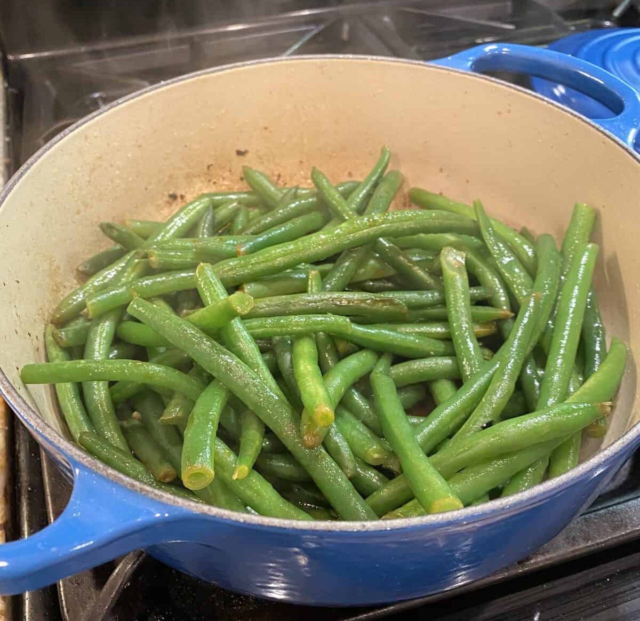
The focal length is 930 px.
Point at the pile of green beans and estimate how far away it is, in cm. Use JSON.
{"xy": [335, 349], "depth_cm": 33.3}
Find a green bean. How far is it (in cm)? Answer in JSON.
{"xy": [338, 243], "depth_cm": 35.5}
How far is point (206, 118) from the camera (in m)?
0.41
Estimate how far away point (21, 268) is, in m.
0.35
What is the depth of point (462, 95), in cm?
39.7
